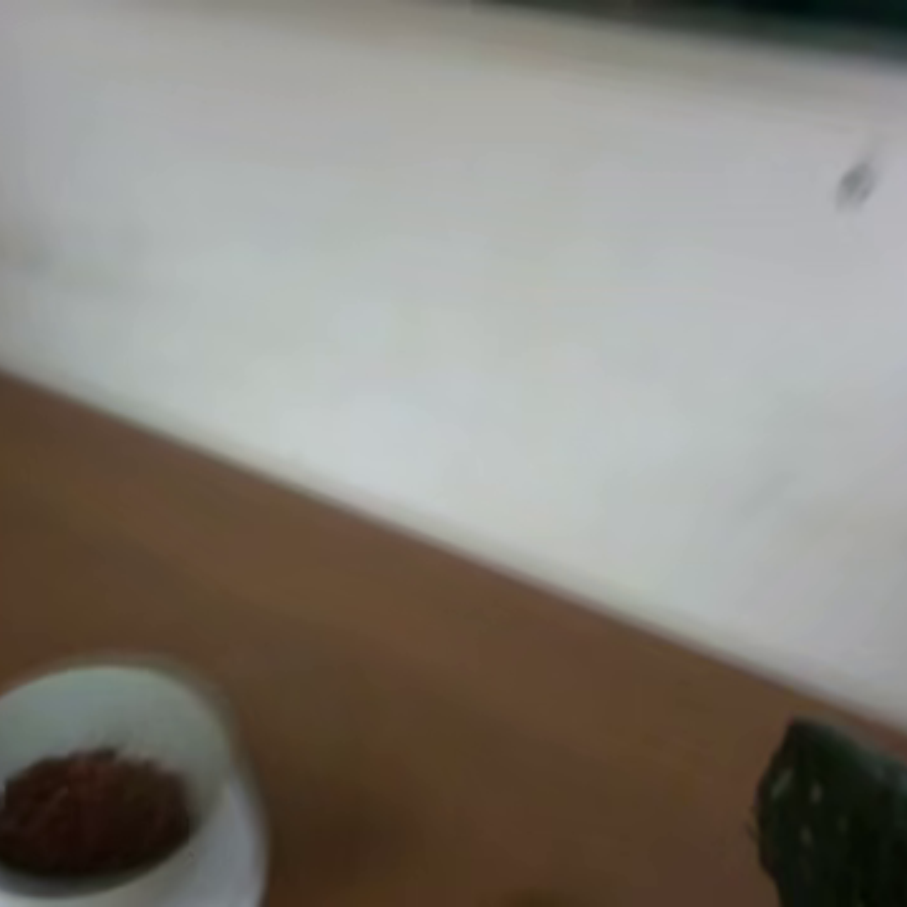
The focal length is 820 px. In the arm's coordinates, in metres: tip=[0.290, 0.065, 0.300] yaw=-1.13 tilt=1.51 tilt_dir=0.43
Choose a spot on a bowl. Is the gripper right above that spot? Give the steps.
Bowl: at (134, 706)
Spot straight below the gripper: below the picture
Error right in the picture ≈ -0.091 m
Error up in the picture ≈ 0.226 m
Picture right, in the arm's axes = (cos(yaw), sin(yaw)) = (cos(-1.13), sin(-1.13)) = (0.427, -0.904)
Picture up, in the arm's axes = (-sin(yaw), cos(yaw)) = (0.904, 0.427)
Move = error right · picture right + error up · picture up = -0.091 · (0.427, -0.904) + 0.226 · (0.904, 0.427) = (0.165, 0.179) m
Goal = tip + move = (0.290, 0.065) + (0.165, 0.179) = (0.455, 0.244) m
Length of the move = √(0.165² + 0.179²) = 0.243 m
Lined up (within 0.02 m)? 0.243 ≥ 0.02, so no
